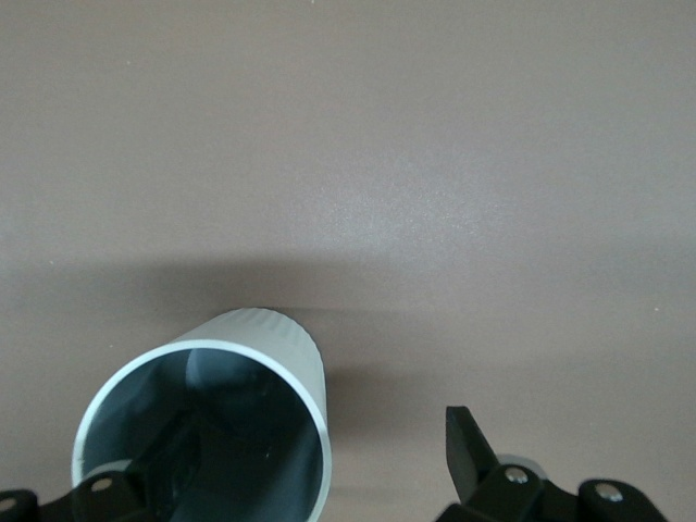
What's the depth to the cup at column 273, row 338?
Estimated at 17.0 centimeters.
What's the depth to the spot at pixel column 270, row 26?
Estimated at 22.0 centimeters.
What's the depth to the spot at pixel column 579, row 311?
Estimated at 23.5 centimeters.
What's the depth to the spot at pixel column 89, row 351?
Estimated at 22.3 centimeters.
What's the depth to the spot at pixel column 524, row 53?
Estimated at 22.7 centimeters.
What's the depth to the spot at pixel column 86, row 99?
Estimated at 21.7 centimeters.
